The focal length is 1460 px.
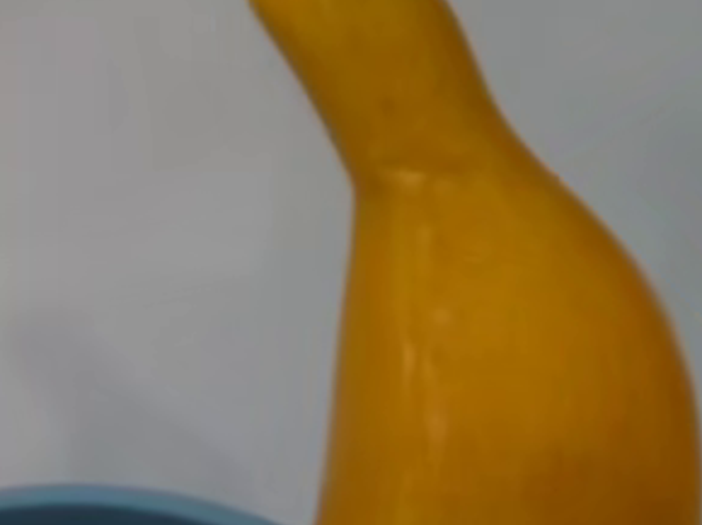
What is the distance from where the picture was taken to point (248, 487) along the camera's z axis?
29.2 centimetres

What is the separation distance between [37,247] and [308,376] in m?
0.07

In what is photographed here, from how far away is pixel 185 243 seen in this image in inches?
12.67

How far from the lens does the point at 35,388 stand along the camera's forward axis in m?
0.31

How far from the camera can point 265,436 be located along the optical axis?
29.6 centimetres

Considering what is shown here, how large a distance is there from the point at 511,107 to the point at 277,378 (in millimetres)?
81

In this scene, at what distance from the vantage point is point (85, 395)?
30.6cm

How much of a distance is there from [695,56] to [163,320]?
13.0 centimetres

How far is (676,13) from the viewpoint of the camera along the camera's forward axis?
0.33 m

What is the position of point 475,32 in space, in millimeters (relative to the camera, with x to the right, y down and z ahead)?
(28, -53, 339)

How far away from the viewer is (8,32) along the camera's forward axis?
0.36 metres

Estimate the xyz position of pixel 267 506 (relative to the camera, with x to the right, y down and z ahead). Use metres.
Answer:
(-0.017, 0.049, 0.289)

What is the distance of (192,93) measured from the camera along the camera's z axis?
0.34 metres

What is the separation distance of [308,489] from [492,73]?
106 millimetres

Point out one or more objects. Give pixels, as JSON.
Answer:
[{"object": "banana", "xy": [492, 509]}]
